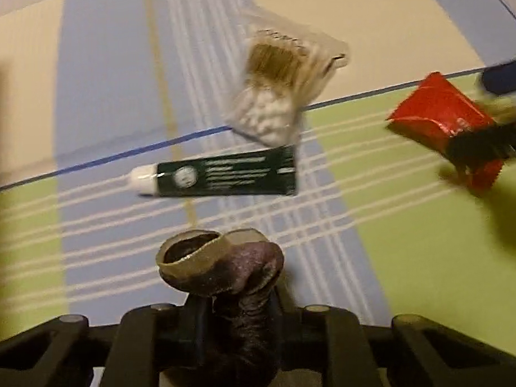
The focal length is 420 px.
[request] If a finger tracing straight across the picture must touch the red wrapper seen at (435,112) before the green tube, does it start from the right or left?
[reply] right
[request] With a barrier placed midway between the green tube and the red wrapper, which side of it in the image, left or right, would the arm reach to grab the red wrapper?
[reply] right
